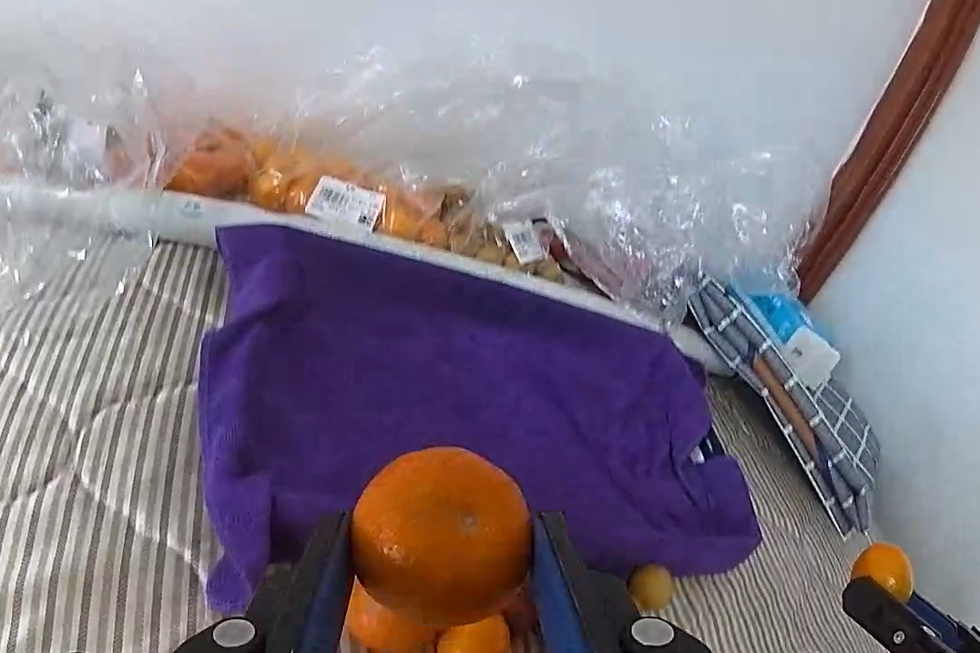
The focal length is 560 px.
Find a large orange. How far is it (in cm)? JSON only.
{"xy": [442, 522], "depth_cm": 10.8}
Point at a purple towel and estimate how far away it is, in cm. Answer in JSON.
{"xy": [346, 357], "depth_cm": 34.0}
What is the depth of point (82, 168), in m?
0.28
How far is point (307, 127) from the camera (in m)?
0.43
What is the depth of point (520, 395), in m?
0.38
